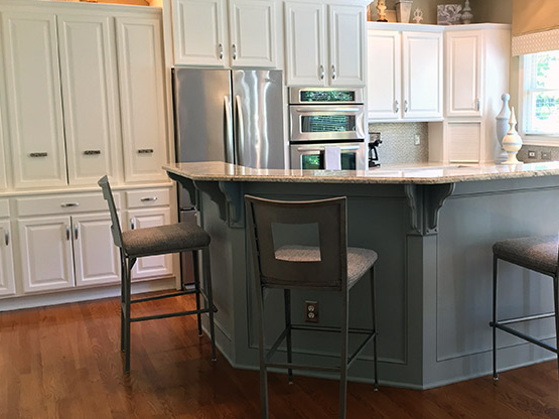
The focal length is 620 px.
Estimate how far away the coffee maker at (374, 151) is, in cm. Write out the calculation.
Edges: (375, 131), (374, 167)
Actual size: about 34.3 cm
Size in pixels = sqrt((375 - 374)^2 + (167 - 131)^2) = 36 px
Depth = focal length * actual size / size in pixels = 620 * 34.3 / 36 = 590.7 cm
